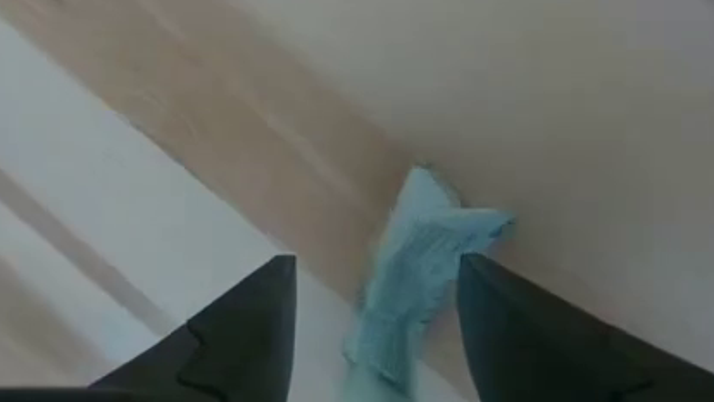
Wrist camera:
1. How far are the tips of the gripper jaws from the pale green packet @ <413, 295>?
0.4 inches
